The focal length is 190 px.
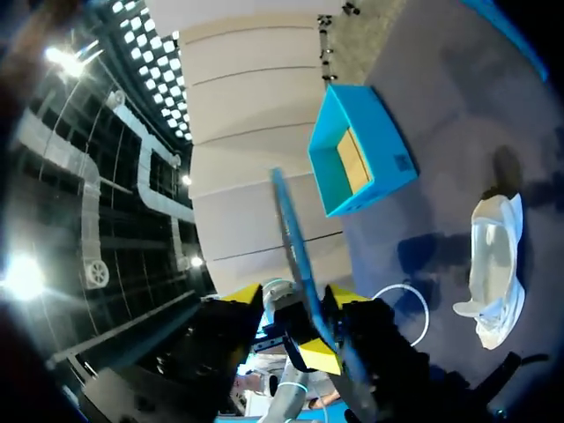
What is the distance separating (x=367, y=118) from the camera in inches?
15.04

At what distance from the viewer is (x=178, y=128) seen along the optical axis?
447.1 centimetres

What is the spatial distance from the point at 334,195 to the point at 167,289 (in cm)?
610.3

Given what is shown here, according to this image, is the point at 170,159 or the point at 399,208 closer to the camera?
the point at 399,208

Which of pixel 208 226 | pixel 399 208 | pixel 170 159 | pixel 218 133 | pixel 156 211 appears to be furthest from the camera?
pixel 170 159

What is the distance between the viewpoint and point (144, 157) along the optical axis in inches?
149.18

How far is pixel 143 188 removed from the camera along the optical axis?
383.8 centimetres

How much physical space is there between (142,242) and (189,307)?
287.1 cm

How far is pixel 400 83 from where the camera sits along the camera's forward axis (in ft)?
1.02

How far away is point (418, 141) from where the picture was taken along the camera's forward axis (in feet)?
1.10

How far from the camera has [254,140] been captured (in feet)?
6.57

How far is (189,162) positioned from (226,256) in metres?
5.20

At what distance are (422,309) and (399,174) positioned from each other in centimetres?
39.5

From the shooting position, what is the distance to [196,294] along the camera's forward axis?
5.69 metres

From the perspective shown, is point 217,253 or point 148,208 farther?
point 148,208

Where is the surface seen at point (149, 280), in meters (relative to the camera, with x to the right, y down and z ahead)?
(-4.062, 1.790, 3.783)

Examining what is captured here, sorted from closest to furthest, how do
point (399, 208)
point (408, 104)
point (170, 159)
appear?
point (408, 104) → point (399, 208) → point (170, 159)

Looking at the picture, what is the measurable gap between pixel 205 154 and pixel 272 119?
91.2 cm

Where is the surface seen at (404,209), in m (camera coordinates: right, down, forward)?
(0.303, -0.020, 0.448)

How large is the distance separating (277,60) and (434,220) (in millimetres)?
2423

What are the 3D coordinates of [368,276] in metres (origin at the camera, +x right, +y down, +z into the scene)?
(0.320, 0.257, 0.729)

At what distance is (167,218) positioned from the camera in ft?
16.67
